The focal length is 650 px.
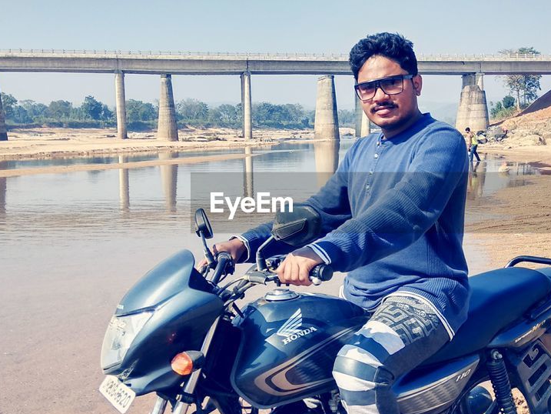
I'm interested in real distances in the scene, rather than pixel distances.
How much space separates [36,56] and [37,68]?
1912 mm

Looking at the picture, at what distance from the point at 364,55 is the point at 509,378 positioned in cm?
163

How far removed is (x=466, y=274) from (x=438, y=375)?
424 millimetres

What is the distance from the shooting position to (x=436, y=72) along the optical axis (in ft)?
213

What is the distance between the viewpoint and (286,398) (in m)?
2.30

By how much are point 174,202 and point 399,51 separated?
42.2 feet

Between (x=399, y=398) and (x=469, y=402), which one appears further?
(x=469, y=402)

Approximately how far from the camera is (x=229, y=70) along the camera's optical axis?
62690 millimetres

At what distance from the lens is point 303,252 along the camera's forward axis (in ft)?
7.17

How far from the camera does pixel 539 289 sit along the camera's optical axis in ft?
9.98

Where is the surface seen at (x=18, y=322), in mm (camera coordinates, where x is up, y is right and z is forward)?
(-1051, -2332, 6198)

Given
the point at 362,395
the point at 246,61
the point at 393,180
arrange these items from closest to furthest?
the point at 362,395 → the point at 393,180 → the point at 246,61

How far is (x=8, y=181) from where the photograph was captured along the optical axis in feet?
74.8

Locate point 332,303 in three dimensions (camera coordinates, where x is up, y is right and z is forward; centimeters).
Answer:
(-37, 22, 249)

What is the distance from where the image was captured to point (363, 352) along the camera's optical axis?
2.25 metres

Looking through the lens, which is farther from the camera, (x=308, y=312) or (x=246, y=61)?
(x=246, y=61)

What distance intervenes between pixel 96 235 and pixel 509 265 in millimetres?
8522

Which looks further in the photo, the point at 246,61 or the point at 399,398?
the point at 246,61

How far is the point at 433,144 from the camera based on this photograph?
2.56 meters

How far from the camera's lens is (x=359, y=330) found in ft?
8.03

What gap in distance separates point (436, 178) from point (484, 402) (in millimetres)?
1268

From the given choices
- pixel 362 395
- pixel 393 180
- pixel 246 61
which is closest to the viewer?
pixel 362 395

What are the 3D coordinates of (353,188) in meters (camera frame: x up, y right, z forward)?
(0.08, 0.35, 2.93)
